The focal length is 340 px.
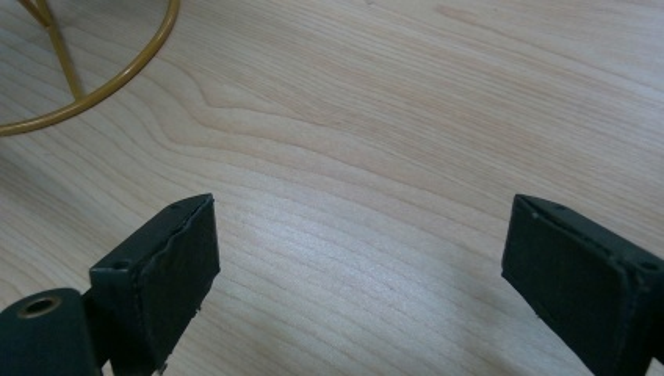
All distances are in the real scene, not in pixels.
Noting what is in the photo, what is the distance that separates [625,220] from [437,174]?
0.067m

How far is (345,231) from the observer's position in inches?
5.17

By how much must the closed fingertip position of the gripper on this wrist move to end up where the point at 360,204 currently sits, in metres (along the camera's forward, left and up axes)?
(0.023, -0.003, 0.000)

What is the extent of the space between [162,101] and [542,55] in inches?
7.32

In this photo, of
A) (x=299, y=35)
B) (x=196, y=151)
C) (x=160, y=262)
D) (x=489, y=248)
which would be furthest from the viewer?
(x=299, y=35)

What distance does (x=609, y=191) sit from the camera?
5.00 inches

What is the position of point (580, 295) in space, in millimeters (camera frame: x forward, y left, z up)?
(68, -50, -22)

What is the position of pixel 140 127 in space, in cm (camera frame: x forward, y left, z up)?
(16.5, 9.3, 2.9)

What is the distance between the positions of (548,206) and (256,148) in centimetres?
11.4

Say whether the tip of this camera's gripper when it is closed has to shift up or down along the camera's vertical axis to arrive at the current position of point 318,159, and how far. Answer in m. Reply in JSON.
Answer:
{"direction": "up", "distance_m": 0.019}

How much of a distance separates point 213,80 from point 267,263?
0.101 metres

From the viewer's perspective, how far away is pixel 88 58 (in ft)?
0.626

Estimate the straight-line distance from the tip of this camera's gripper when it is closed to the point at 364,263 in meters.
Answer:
0.025

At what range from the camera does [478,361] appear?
0.108 m

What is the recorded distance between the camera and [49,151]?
0.164 metres

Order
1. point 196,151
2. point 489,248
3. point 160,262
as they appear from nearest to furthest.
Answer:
point 160,262 → point 489,248 → point 196,151

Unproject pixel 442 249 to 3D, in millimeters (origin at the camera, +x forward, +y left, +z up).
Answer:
(124, -41, -23)

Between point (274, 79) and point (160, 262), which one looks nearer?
point (160, 262)

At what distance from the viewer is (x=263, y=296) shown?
0.123 metres

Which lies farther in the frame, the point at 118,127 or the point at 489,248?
the point at 118,127

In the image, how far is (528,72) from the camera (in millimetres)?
155

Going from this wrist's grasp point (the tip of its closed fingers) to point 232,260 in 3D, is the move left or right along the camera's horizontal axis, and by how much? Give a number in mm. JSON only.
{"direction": "left", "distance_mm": 47}

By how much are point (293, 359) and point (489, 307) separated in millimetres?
68

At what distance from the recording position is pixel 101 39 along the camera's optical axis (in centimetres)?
19.7

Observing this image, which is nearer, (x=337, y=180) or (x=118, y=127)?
(x=337, y=180)

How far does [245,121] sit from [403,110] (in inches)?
2.88

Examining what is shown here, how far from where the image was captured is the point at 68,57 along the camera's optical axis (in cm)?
19.3
